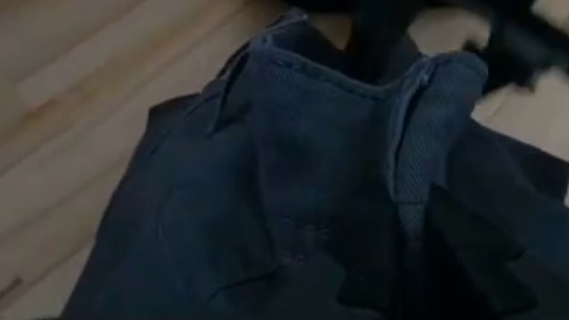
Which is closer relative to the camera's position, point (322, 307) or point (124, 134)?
point (322, 307)

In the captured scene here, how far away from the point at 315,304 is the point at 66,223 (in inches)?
13.08

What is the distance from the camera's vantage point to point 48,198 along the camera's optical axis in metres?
0.367

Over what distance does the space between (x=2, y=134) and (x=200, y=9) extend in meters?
0.163

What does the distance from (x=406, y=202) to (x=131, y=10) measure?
1.225 feet

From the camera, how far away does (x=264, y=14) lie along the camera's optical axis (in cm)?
43.2

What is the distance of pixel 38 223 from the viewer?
0.362m

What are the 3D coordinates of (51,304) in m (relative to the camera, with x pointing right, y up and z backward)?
(-0.136, -0.085, -0.345)

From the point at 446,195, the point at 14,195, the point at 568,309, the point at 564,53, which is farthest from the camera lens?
the point at 14,195

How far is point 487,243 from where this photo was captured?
7.6cm

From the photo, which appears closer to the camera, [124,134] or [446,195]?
[446,195]

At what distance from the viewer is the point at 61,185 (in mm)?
371

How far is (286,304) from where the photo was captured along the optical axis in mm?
63

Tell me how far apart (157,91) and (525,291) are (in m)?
0.365

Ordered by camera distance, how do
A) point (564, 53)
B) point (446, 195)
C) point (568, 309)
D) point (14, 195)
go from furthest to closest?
1. point (14, 195)
2. point (564, 53)
3. point (446, 195)
4. point (568, 309)

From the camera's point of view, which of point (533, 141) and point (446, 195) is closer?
point (446, 195)

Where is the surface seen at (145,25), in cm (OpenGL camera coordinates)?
(-10.4, 10.3, -41.8)

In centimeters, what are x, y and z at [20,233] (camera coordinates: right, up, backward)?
(-16.0, -4.4, -35.8)

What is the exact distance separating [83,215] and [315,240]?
26.7cm

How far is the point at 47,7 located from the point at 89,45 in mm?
46

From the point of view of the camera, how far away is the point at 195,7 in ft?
1.404

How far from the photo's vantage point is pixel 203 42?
418 millimetres

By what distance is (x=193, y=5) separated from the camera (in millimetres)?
428
